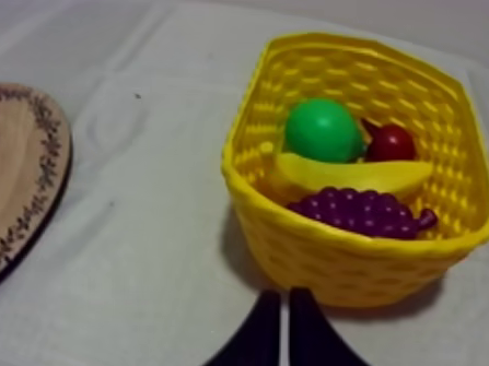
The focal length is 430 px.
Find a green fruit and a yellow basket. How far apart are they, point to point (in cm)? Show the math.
Green fruit: pixel (322, 129), depth: about 36.0 cm
Yellow basket: pixel (360, 270), depth: about 24.8 cm
Offset in the image plane: about 10.5 cm
Depth offset = 36.0 - 24.8 = 11.2 cm
Total distance = sqrt(offset in the image plane^2 + depth offset^2) = sqrt(10.5^2 + 11.2^2) = 15.4 cm
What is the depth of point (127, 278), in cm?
29.7
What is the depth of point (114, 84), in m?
0.437
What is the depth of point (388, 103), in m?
0.401
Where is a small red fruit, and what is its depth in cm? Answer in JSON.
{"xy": [393, 144], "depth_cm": 38.5}
